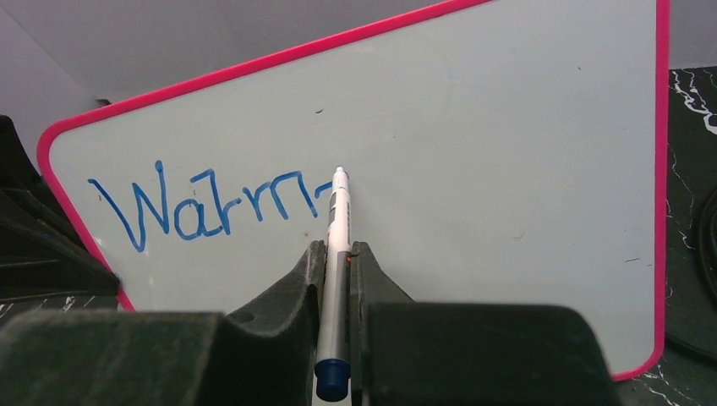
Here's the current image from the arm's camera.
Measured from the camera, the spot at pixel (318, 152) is 0.200 m away.
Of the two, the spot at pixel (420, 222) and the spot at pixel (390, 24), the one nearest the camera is the spot at pixel (390, 24).
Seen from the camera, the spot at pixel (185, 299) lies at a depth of 0.232 m.
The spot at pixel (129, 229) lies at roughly 0.216 m from the camera.
